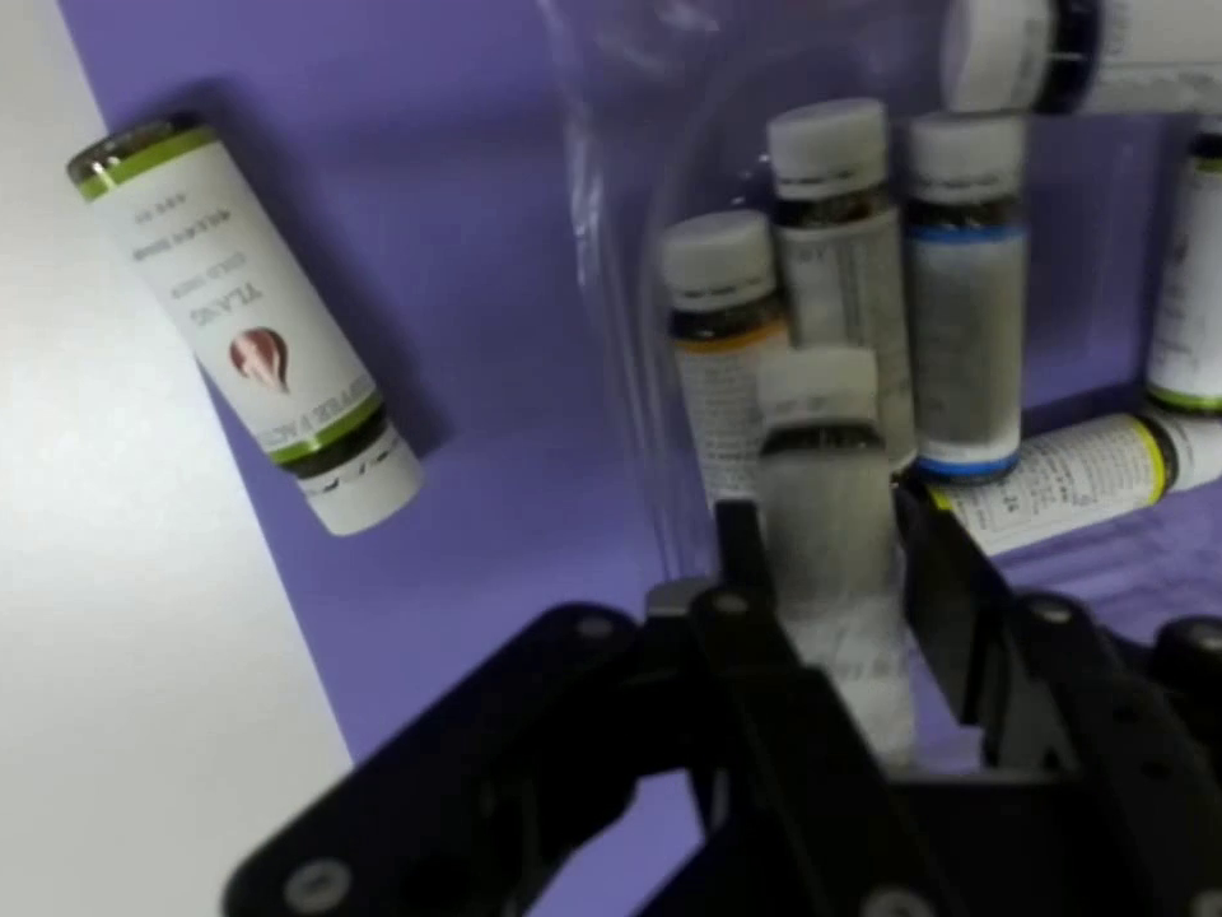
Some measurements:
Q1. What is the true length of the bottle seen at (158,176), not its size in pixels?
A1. Approximately 80mm

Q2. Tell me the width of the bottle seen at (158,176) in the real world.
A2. Approximately 23mm

